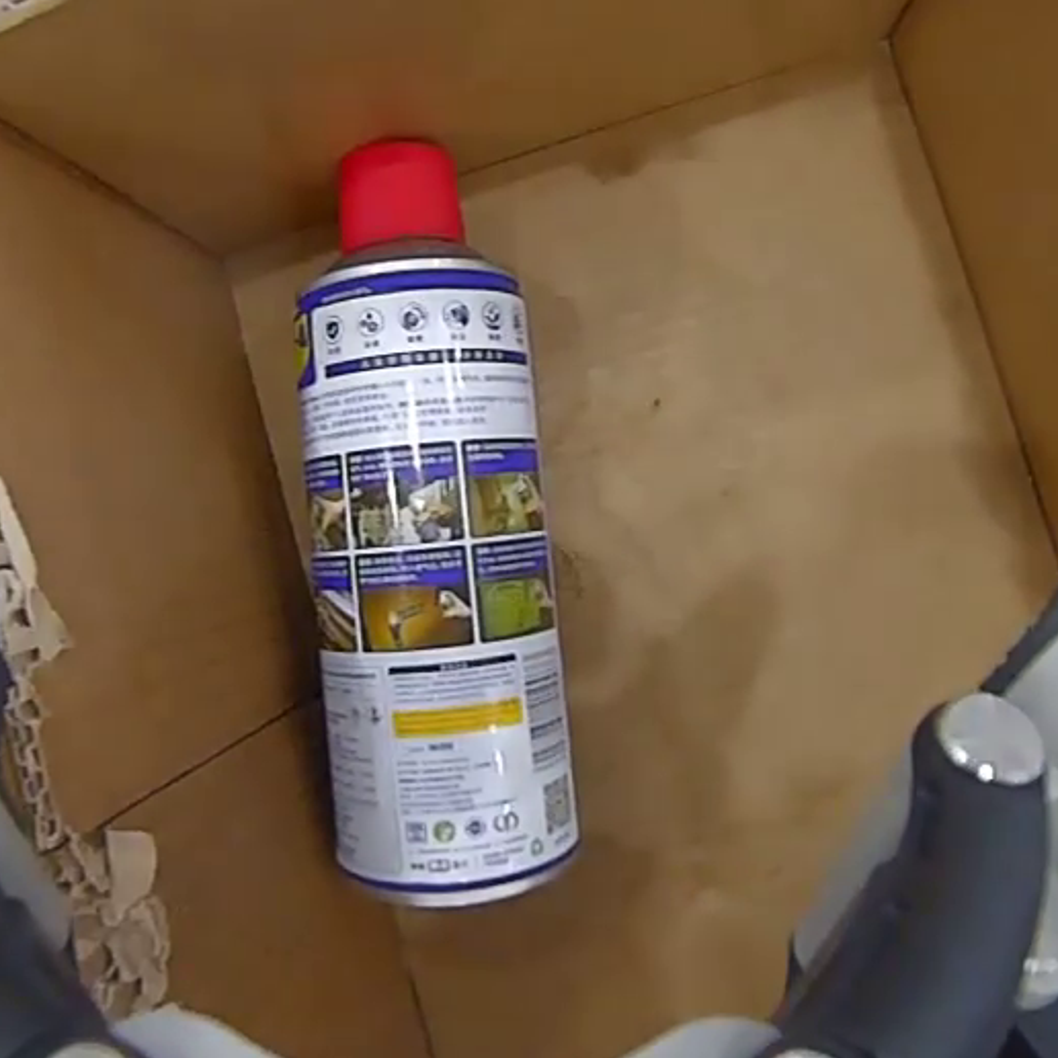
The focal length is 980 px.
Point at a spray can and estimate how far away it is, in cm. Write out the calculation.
Location: (427, 536)
Endpoints: (389, 142), (466, 905)
Size in the image = sqrt((466 - 389)**2 + (905 - 142)**2) = 767 px
Physical size ~ 19.5 cm
Depth = focal length * physical size / size in the image = 980 * 19.5 / 767 = 24.9 cm
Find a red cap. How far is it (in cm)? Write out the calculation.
Location: (400, 191)
Endpoints: (339, 198), (455, 187)
Size in the image = sqrt((455 - 339)**2 + (198 - 187)**2) = 117 px
Physical size ~ 3.2 cm
Depth = focal length * physical size / size in the image = 980 * 3.2 / 117 = 26.8 cm
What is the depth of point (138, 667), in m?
0.196
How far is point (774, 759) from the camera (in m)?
0.286
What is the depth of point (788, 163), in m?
0.291
